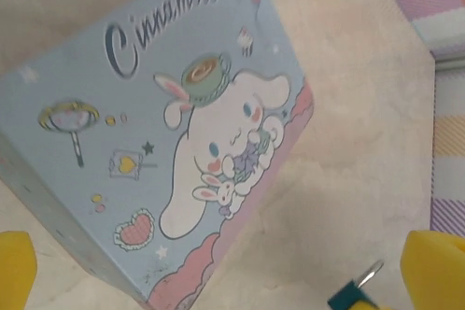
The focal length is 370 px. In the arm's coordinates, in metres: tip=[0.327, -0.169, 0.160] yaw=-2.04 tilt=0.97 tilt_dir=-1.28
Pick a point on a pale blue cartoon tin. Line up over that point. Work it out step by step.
Pale blue cartoon tin: at (146, 148)
Where the gripper would land: (87, 224)
Offset right in the picture ≈ 0.024 m
Offset up in the picture ≈ 0.029 m
Picture right, in the arm's axes = (cos(yaw), sin(yaw)) = (cos(-2.04), sin(-2.04)) = (-0.452, -0.892)
Picture up, in the arm's axes = (-sin(yaw), cos(yaw)) = (0.892, -0.452)
Move = offset right × picture right + offset up × picture up = 0.024 × (-0.452, -0.892) + 0.029 × (0.892, -0.452) = (0.015, -0.035) m
Goal = tip + move = (0.327, -0.169) + (0.015, -0.035) = (0.342, -0.204) m
Length of the move = √(0.015² + (-0.035)²) = 0.038 m
Already lined up (within 0.02 m)? 0.038 ≥ 0.02, so no
